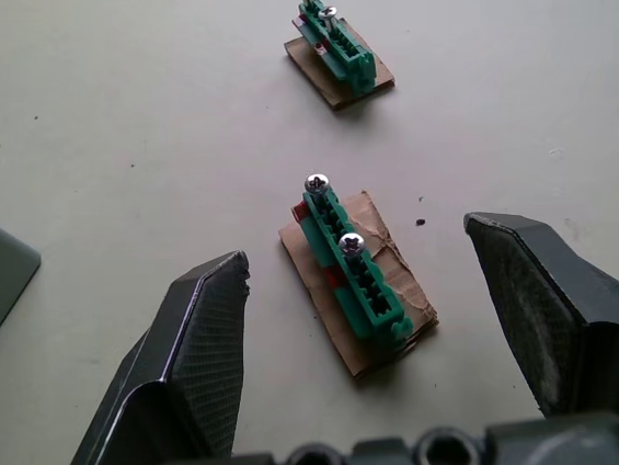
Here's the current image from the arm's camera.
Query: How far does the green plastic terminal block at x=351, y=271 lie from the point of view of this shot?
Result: approximately 10.2 cm
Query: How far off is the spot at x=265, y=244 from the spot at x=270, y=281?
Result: approximately 1.2 cm
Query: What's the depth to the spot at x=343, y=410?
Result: approximately 10.1 cm
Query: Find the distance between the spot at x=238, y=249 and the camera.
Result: approximately 12.6 cm
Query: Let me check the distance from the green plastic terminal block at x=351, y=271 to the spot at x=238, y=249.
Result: approximately 4.0 cm
